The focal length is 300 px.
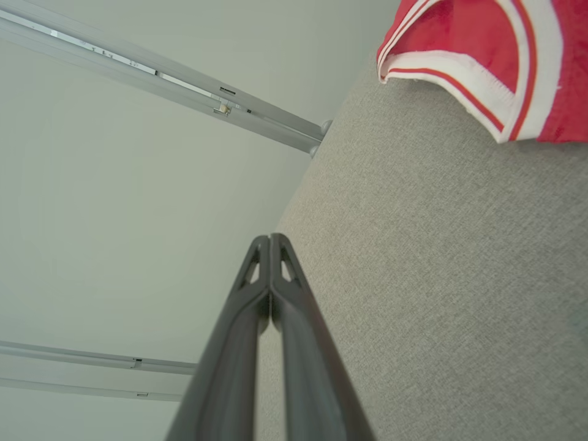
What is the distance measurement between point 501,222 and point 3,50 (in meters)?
0.67

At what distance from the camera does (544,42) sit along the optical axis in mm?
148

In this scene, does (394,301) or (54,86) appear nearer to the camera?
(394,301)

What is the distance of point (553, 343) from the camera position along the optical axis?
5.98 inches

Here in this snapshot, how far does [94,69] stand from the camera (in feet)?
1.50

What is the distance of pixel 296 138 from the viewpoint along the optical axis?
0.60 metres

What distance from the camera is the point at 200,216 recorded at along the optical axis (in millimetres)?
659

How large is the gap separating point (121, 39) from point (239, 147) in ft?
0.89

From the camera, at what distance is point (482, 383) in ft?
0.56

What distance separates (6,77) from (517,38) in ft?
2.14

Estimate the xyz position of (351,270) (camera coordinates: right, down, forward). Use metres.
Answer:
(0.052, 0.046, 0.283)

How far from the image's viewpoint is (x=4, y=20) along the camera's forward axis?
0.39 m

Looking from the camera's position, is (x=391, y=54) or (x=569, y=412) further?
(x=391, y=54)

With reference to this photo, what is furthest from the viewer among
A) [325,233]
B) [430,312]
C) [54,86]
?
[54,86]

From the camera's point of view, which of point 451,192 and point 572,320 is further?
point 451,192

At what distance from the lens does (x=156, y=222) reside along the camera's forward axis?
639 millimetres

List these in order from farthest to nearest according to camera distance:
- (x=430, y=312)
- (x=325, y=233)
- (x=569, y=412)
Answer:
1. (x=325, y=233)
2. (x=430, y=312)
3. (x=569, y=412)

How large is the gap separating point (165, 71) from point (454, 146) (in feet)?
1.59

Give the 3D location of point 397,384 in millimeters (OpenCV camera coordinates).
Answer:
(69, 111, 211)

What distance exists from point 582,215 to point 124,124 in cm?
61.6

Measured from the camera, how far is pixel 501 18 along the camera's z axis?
0.557 feet

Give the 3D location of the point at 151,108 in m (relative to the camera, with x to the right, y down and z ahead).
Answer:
(-0.263, -0.207, 0.530)

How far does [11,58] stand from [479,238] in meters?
0.66
